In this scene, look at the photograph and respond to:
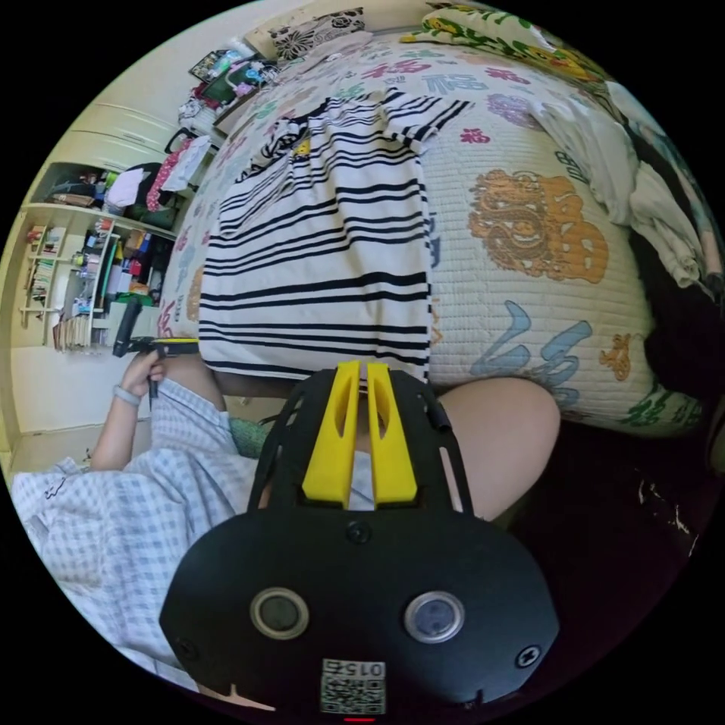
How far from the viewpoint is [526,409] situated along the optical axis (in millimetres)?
157

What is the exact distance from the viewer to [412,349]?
21.9cm

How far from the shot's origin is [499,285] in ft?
0.602

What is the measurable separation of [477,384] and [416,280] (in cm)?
12.7

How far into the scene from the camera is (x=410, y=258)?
0.711ft

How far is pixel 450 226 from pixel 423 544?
10.72 inches

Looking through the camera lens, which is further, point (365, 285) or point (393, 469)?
point (365, 285)

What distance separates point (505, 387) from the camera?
0.180 meters

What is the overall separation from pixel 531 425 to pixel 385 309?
188mm

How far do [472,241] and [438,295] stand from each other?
0.249 ft

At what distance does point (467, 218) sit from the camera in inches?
7.63

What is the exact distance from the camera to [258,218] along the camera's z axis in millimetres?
332

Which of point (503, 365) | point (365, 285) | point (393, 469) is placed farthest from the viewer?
point (365, 285)

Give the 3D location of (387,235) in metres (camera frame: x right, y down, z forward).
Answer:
(0.030, -0.152, 0.228)

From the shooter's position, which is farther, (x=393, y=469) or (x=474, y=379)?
(x=474, y=379)

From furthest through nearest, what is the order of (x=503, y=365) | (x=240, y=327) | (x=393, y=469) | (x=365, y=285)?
(x=240, y=327)
(x=365, y=285)
(x=503, y=365)
(x=393, y=469)

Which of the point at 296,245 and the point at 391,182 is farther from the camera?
the point at 296,245

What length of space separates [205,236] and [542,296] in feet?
2.412

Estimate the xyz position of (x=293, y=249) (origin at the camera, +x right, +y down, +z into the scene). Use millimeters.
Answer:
(-106, -174, 291)

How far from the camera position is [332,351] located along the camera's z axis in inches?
10.44

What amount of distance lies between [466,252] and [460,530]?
24.2cm

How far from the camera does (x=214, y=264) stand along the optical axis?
0.381 metres

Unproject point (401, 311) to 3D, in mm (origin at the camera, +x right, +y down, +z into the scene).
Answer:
(41, -55, 221)
